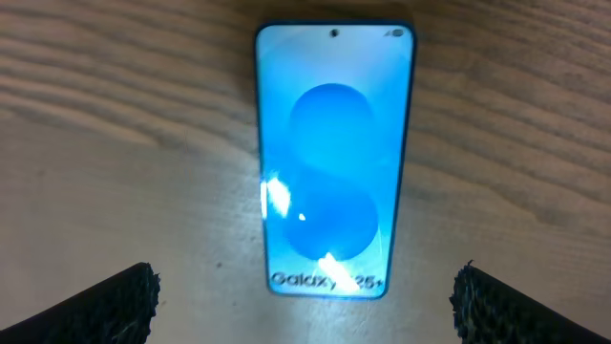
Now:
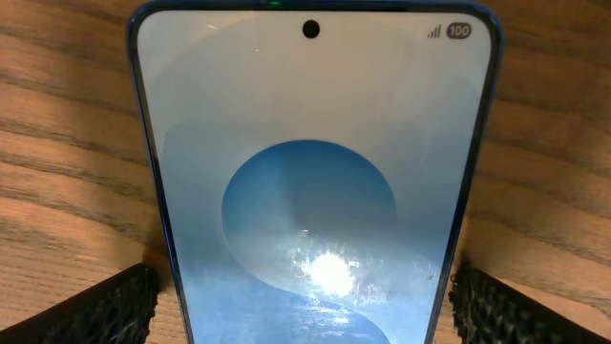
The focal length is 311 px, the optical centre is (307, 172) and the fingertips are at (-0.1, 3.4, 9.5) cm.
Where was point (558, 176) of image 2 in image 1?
[459, 107]
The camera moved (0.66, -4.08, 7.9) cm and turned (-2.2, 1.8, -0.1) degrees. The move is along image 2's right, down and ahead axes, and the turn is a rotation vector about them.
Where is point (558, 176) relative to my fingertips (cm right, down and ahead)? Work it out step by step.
Match in image 1: (459, 107)
Lens distortion: small
Without the rotation = (459, 107) rotated by (2.2, -1.8, 0.1) degrees = (448, 96)
Disparity in x = 448 − 558 = -110 px
Pixels from centre = 448 − 307 = 141 px
Depth = (focal length × move right − pixels from centre × move ahead) ÷ disparity = (311 × 0.66 − 141 × 7.9) ÷ (-110) = (205.26 − 1113.9) ÷ (-110) = -908.64 ÷ (-110) = 8.3 cm
Right of the camera = (x − centre x) × depth ÷ focal length = (558 − 307) × 8.3 ÷ 311 = 6.7 cm
Down from the camera = (y − centre y) × depth ÷ focal length = (176 − 172) × 8.3 ÷ 311 = 0.1 cm
Offset = (right, down, depth) − fingertips = (6.7, 0.1, 8.3) − (-0.1, 3.4, 9.5) = (6.8, -3.3, -1.2) cm
Would the fingertips close on that exact spot? no
